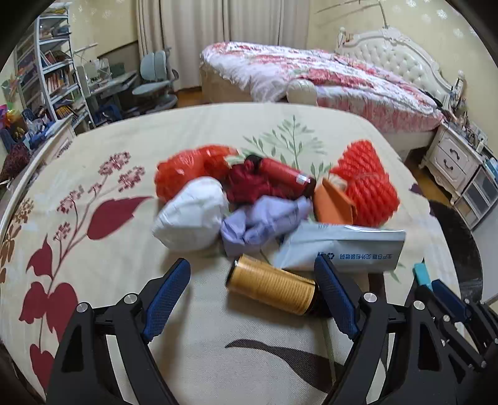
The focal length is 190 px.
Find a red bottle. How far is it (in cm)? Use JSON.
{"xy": [279, 173], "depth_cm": 16.2}
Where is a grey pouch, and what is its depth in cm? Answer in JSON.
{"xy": [355, 249], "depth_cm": 10.8}
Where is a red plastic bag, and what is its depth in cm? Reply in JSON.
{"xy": [189, 165], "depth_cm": 13.9}
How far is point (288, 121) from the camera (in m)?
0.275
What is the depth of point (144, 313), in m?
0.064
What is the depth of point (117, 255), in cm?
13.3
